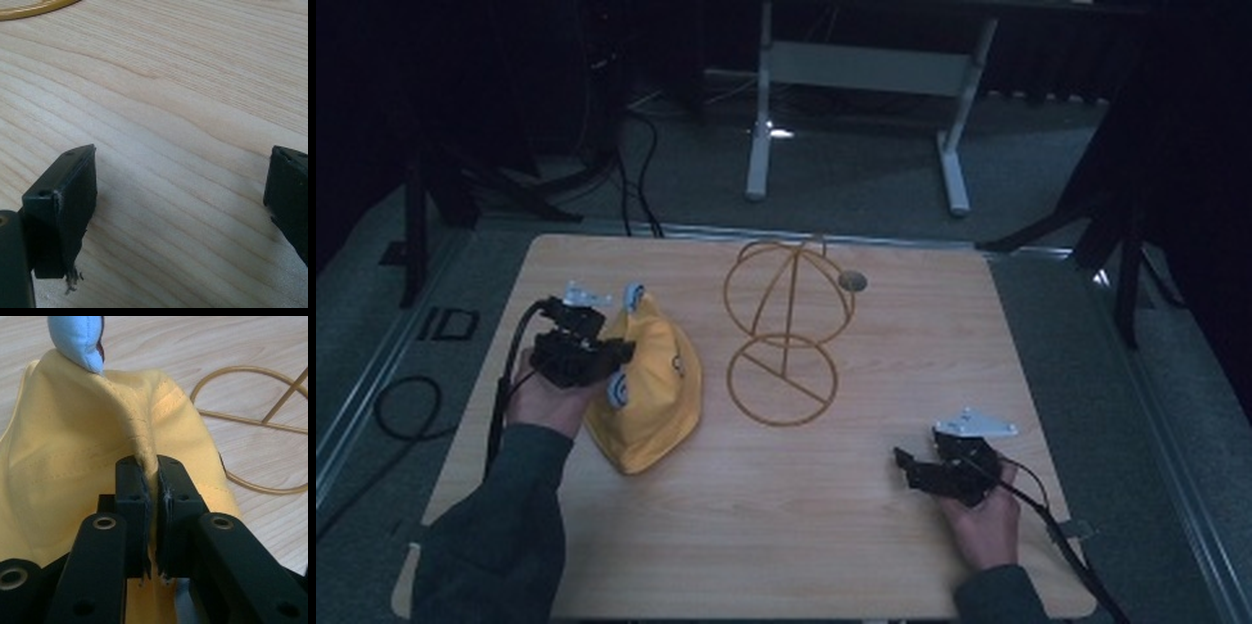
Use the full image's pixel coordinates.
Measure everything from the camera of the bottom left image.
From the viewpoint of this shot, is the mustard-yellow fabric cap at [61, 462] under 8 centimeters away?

No.

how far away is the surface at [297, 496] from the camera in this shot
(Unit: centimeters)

28

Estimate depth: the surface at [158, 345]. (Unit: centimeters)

34

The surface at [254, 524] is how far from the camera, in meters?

0.26

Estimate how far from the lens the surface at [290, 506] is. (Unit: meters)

0.27

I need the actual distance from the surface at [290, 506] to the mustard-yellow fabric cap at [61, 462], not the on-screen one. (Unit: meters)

0.22

